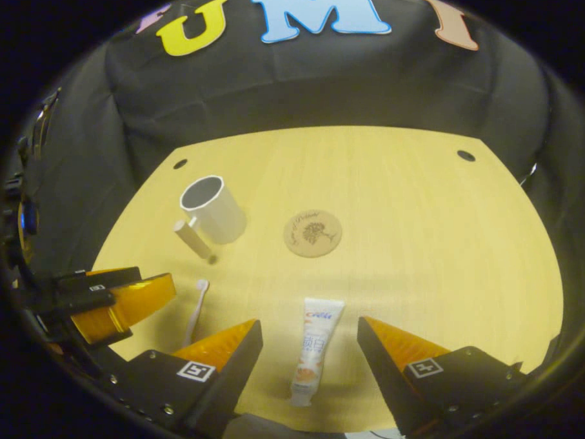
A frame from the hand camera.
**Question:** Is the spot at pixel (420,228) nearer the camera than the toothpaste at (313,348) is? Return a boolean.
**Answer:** false

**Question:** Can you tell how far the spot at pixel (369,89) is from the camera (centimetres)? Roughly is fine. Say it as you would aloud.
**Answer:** forty-four centimetres

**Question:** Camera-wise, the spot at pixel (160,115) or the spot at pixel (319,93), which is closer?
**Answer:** the spot at pixel (319,93)

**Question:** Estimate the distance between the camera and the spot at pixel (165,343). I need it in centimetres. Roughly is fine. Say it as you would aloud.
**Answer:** twenty-three centimetres

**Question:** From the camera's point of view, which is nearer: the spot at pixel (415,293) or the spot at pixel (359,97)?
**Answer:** the spot at pixel (415,293)

